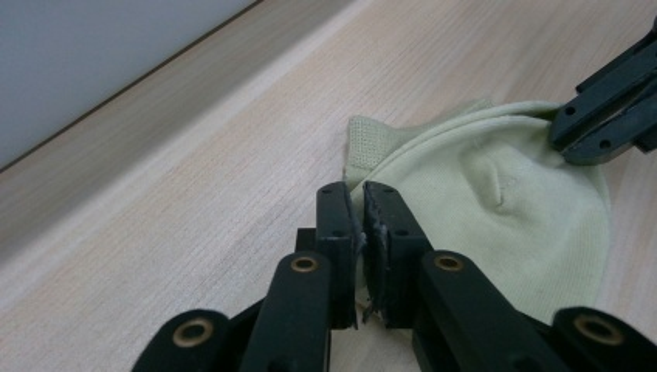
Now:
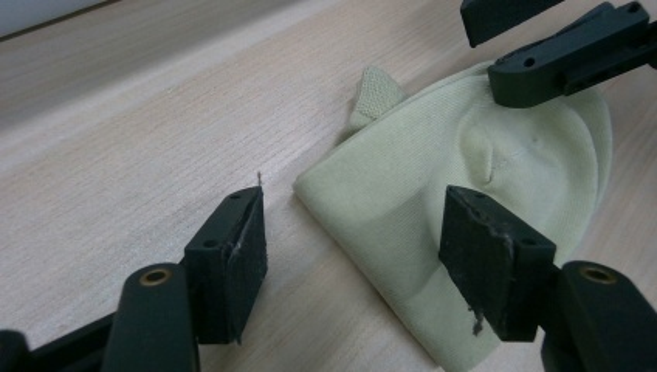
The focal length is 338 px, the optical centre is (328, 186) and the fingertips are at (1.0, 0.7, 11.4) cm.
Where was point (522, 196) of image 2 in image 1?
[539, 211]
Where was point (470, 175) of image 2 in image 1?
[479, 200]
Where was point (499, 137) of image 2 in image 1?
[502, 155]
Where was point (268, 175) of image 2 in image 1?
[276, 237]
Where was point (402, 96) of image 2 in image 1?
[397, 141]
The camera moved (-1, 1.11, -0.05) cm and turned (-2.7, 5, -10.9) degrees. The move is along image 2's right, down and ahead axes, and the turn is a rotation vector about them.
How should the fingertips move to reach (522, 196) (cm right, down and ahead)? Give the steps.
Match in image 1: (539, 211)
Lens distortion: small
Corrected for the turn = (539, 211) rotated by (2.7, -5, 10.9) degrees = (493, 229)
Parallax in y = 229 - 196 = 33 px
Pixels from centre = 229 - 186 = 43 px
Depth = (focal length × move down - pixels from centre × move ahead) / parallax = (338 × 1.11 - 43 × (-0.05)) / 33 = (375.18 - (-2.15)) / 33 = 377.33 / 33 = 11.4 cm
Right of the camera = (x - centre x) × depth / focal length = (522 - 328) × 11.4 / 338 = 6.5 cm
Down from the camera = (y - centre y) × depth / focal length = (196 - 186) × 11.4 / 338 = 0.3 cm
Offset = (right, down, depth) - fingertips = (6.5, 0.3, 11.4) - (1.0, 0.7, 11.4) = (5.5, -0.4, 0.0) cm
Would the fingertips close on that exact spot? no
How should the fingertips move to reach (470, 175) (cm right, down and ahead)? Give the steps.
Match in image 1: (479, 200)
Lens distortion: small
Corrected for the turn = (479, 200) rotated by (2.7, -5, 10.9) degrees = (441, 208)
Parallax in y = 208 - 175 = 33 px
Pixels from centre = 208 - 186 = 22 px
Depth = (focal length × move down - pixels from centre × move ahead) / parallax = (338 × 1.11 - 22 × (-0.05)) / 33 = (375.18 - (-1.1)) / 33 = 376.28 / 33 = 11.4 cm
Right of the camera = (x - centre x) × depth / focal length = (470 - 328) × 11.4 / 338 = 4.8 cm
Down from the camera = (y - centre y) × depth / focal length = (175 - 186) × 11.4 / 338 = -0.4 cm
Offset = (right, down, depth) - fingertips = (4.8, -0.4, 11.4) - (1.0, 0.7, 11.4) = (3.8, -1.1, 0.0) cm
Would the fingertips close on that exact spot? maybe
